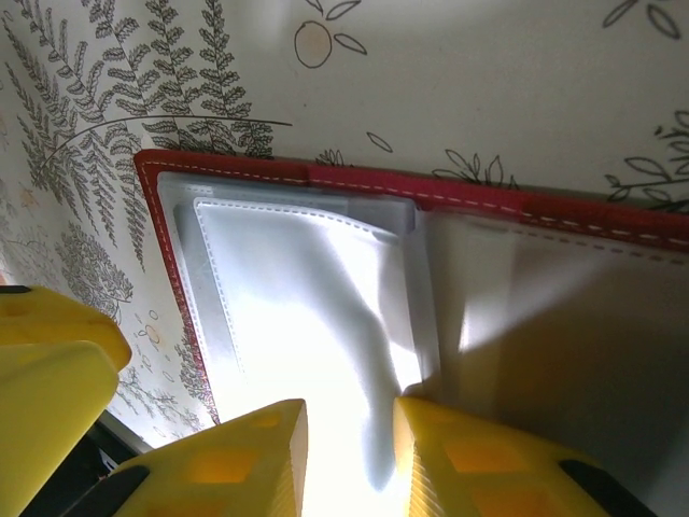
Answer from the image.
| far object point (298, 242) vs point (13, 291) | point (13, 291) |
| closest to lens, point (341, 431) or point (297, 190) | point (297, 190) |
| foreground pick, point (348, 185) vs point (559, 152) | point (559, 152) |
